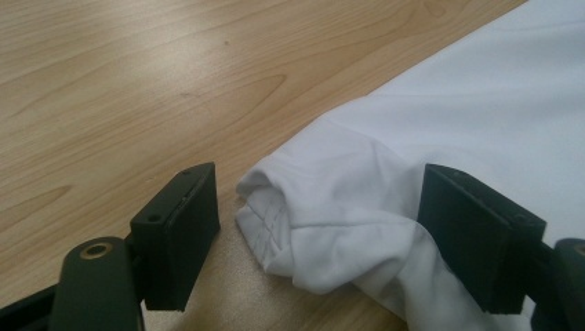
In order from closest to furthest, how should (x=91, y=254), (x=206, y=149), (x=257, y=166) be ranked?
(x=91, y=254) < (x=257, y=166) < (x=206, y=149)

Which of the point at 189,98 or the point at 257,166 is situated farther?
the point at 189,98

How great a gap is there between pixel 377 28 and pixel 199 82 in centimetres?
10.0

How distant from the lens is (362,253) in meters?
0.074

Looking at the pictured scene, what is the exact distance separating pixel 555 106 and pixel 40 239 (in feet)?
0.702

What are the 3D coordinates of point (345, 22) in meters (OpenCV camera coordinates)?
(0.029, -0.079, 0.165)

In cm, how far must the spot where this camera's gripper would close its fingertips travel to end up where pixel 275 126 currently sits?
3.2

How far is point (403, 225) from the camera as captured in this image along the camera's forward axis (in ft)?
0.259

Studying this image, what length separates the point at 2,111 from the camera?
125 mm

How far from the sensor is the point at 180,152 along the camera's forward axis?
0.389 ft

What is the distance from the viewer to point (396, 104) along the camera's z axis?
0.377 ft

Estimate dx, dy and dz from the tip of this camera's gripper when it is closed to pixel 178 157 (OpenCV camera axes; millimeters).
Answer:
(-54, -10, 4)

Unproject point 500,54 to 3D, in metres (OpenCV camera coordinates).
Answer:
(0.104, -0.056, 0.149)

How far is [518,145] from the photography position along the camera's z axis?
11.1cm

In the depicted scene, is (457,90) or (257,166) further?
(457,90)

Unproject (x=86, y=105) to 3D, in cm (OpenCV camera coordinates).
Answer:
(-8.9, -2.6, 12.8)

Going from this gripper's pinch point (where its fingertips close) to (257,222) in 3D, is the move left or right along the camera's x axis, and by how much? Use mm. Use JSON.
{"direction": "left", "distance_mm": 20}

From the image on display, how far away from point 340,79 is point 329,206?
0.083 metres

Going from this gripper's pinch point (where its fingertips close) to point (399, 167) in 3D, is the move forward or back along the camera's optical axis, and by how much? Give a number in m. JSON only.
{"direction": "back", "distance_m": 0.018}

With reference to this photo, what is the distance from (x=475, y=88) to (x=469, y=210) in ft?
0.274

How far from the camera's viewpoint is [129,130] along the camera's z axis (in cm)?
12.3

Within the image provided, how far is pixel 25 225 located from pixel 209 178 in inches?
2.79

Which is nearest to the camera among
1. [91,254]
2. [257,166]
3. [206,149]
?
[91,254]

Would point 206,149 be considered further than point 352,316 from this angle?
Yes

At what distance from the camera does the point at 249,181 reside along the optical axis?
9.2 cm

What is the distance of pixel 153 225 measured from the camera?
6.3 cm
